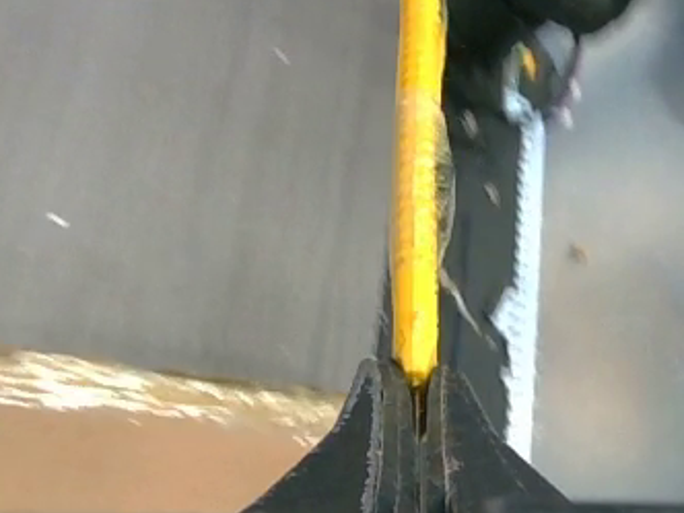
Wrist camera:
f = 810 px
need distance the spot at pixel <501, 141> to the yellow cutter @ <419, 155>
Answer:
About 17.8 inches.
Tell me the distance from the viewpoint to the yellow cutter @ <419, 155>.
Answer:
About 6.9 inches.
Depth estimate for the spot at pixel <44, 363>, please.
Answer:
About 13.1 inches.
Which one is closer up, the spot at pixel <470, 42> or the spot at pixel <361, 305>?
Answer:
The spot at pixel <361, 305>.
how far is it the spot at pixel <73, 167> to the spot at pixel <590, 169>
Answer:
About 16.3 inches.
